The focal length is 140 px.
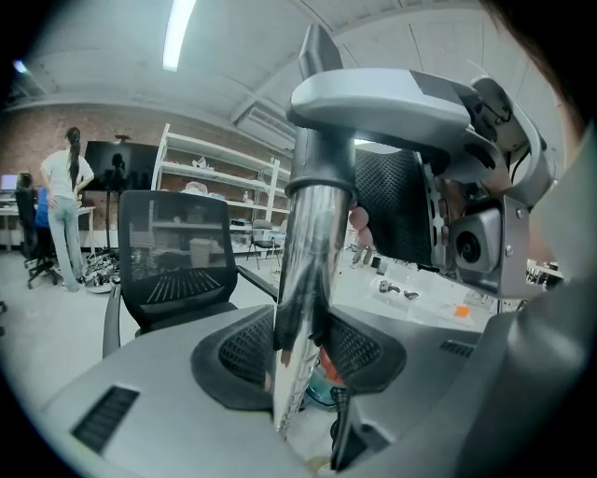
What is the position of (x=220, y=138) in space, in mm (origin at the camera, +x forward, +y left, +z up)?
(2415, 1607, 2079)

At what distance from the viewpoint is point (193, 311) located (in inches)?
21.30

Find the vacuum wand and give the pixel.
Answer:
(301, 307)

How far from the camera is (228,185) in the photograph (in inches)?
109.27

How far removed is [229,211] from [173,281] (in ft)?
8.871

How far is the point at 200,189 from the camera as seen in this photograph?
78.84 inches

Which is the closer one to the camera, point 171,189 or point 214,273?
point 214,273

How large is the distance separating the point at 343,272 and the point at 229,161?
336.7cm

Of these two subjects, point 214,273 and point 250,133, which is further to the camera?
point 250,133

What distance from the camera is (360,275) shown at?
285.4 cm

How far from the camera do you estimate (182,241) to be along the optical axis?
0.514 m

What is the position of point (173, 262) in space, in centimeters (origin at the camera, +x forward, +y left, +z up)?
(47.0, 51.0, -10.5)

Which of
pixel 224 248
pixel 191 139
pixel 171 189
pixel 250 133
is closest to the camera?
pixel 224 248

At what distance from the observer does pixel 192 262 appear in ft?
1.767

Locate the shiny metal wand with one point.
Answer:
[309, 251]

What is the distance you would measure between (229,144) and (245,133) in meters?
0.450

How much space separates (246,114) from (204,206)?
274.4cm

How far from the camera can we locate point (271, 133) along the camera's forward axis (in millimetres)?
2681

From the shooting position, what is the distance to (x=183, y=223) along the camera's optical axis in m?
0.525
